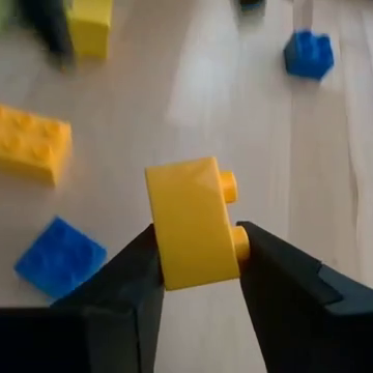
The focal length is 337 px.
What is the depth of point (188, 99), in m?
0.247
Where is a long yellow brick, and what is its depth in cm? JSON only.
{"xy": [4, 139], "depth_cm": 18.0}
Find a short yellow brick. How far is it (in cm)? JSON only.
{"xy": [195, 224], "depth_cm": 8.6}
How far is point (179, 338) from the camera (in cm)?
17.1
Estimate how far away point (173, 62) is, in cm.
26.2
